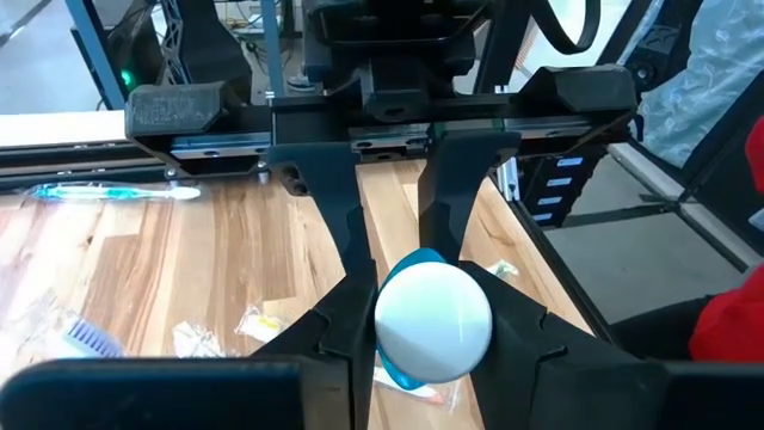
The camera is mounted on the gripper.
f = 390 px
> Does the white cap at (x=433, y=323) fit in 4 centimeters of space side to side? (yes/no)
Yes.
